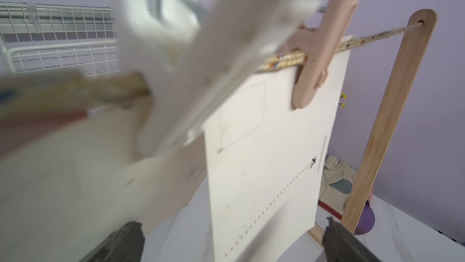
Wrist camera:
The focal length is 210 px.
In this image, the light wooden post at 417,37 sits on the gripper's right.
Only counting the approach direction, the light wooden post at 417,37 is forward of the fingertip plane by 21.9 centimeters.
